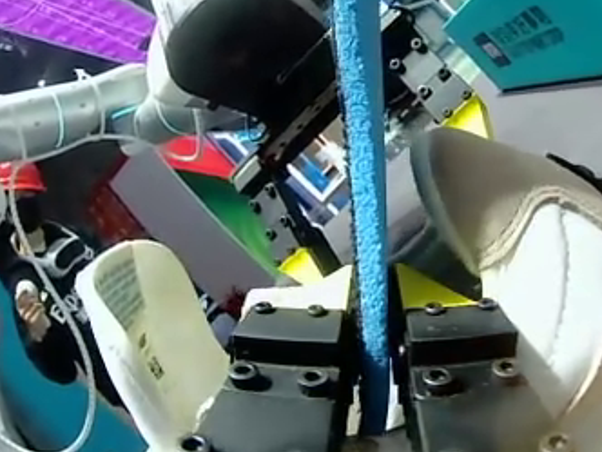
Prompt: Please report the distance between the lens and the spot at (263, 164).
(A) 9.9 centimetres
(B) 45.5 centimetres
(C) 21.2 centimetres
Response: (C)

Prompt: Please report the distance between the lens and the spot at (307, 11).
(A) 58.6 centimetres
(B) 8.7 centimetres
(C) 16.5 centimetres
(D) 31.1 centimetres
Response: (C)

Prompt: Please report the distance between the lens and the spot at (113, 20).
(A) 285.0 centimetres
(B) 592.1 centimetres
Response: (B)

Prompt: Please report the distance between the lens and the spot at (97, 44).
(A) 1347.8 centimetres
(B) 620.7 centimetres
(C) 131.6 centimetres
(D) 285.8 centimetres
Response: (B)

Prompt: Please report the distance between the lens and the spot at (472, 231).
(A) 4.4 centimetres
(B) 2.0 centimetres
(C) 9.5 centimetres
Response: (C)

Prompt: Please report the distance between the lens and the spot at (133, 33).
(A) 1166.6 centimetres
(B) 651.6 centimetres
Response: (B)

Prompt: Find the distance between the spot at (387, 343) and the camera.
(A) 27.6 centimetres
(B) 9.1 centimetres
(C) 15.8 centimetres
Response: (B)

